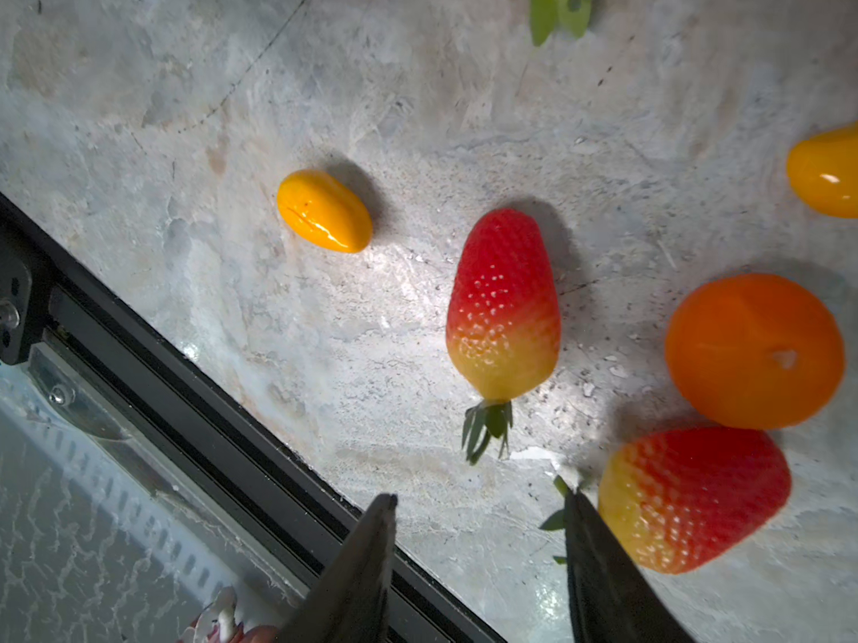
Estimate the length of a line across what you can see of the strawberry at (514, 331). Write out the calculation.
Actual size ≈ 3.9 cm
Edge pixels: (447, 342), (560, 324)
Size in the image = √((560 − 447)² + (342 − 324)²) = 114 px
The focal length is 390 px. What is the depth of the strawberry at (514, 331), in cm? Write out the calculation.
Depth = focal length × actual size / size in the image = 390 × 3.9 / 114 = 13.3 cm
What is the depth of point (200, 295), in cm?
19.3
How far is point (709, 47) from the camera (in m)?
0.118
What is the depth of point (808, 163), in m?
0.104
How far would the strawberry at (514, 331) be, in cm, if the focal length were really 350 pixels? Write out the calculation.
Depth = focal length × actual size / size in the image = 350 × 3.9 / 114 = 12.0 cm
